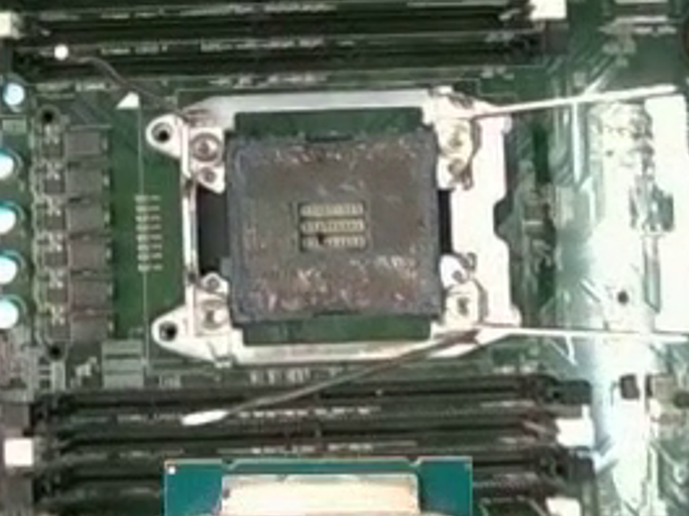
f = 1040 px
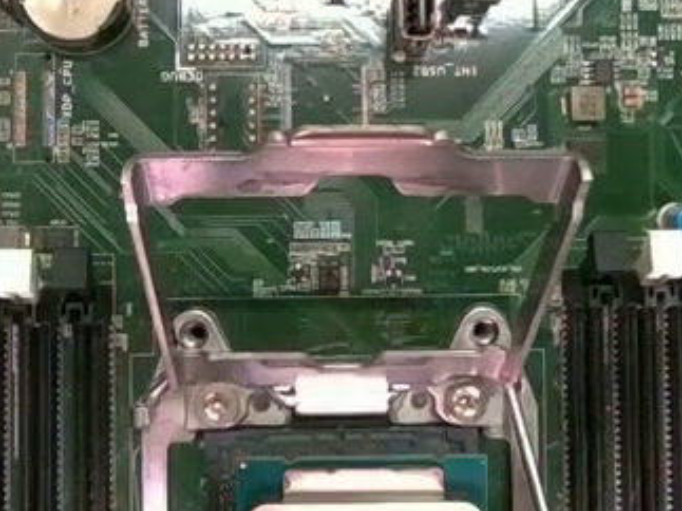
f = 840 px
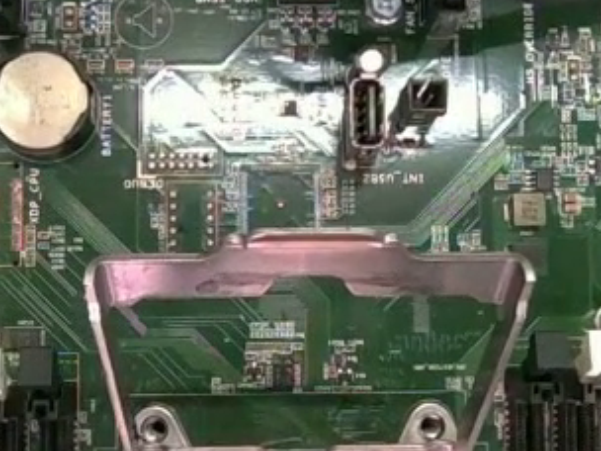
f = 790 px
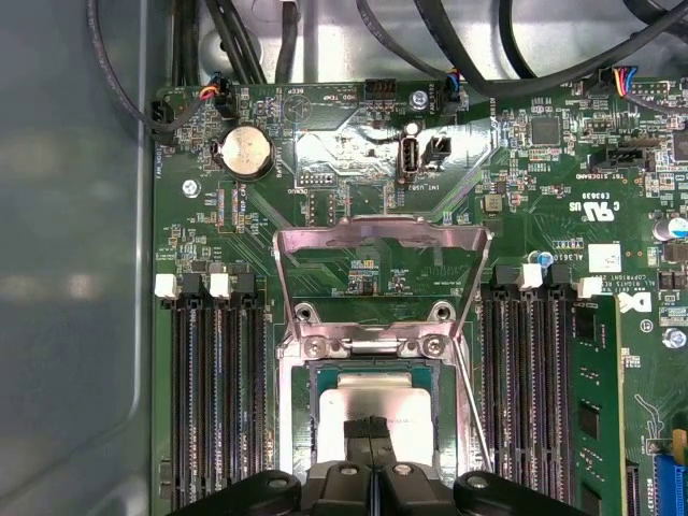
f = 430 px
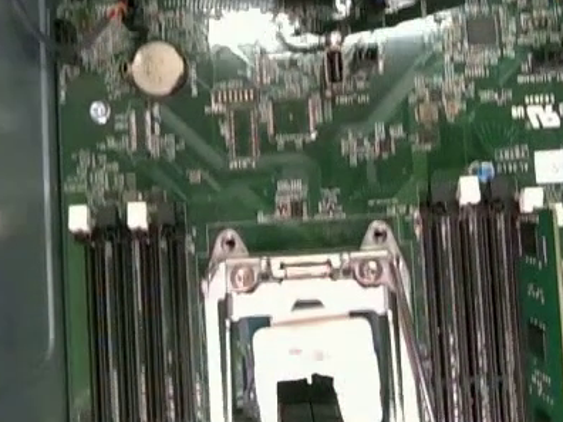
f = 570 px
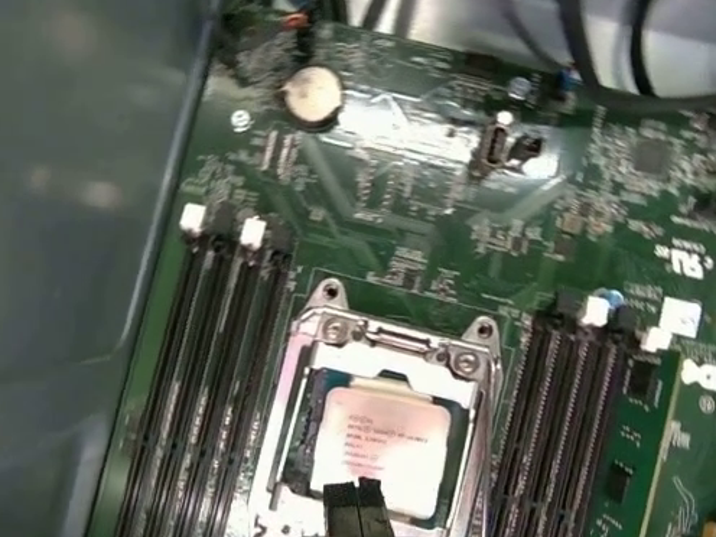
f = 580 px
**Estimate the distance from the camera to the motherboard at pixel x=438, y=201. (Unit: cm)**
About 20.7 centimeters.

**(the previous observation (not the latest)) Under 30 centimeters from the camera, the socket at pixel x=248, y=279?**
Yes.

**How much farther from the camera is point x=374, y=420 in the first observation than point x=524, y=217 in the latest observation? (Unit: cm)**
8.4 centimeters.

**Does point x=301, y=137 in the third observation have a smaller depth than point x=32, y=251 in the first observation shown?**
Yes.

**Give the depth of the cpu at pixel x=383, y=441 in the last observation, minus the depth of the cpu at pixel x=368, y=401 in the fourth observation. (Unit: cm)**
2.9 centimeters.

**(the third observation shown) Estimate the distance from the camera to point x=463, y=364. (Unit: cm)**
About 16.0 centimeters.

